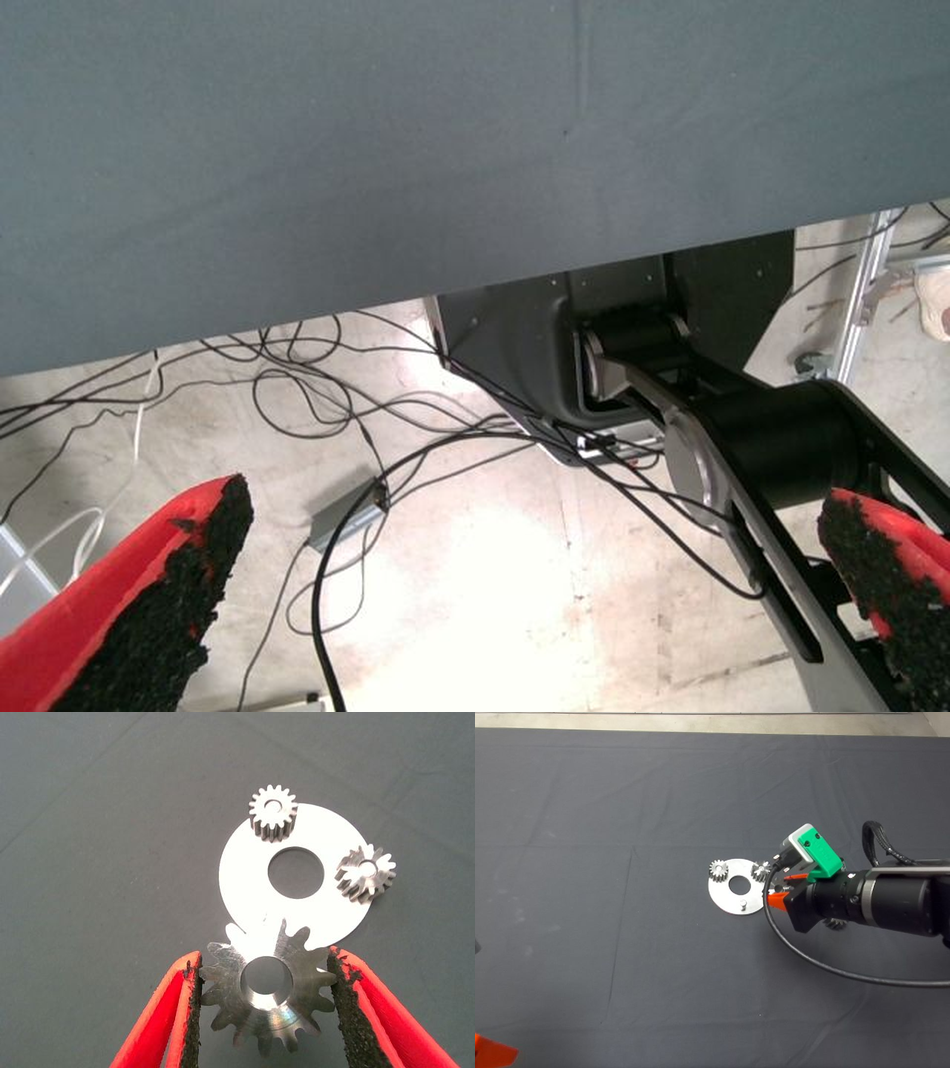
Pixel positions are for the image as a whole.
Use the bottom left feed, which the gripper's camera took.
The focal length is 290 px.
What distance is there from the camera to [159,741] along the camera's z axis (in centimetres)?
32.0

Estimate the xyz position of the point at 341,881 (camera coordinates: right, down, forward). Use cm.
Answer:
(8.2, -0.4, 23.5)

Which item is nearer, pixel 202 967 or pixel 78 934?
pixel 202 967

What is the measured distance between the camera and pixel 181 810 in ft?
0.951

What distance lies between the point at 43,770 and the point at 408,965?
42.2cm

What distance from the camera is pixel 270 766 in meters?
0.300

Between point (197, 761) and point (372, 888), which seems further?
point (197, 761)

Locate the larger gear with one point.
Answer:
[267,992]

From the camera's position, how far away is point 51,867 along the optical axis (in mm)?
282

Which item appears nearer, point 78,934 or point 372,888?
point 372,888

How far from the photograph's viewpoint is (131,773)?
0.309 metres

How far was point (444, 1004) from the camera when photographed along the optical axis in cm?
22.5

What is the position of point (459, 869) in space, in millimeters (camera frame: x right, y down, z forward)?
(196, -15, 255)

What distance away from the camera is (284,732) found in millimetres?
311

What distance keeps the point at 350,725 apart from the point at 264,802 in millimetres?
154

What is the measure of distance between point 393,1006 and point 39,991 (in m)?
0.287

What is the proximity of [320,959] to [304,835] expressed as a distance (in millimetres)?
197

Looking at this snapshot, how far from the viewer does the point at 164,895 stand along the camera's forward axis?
265 millimetres
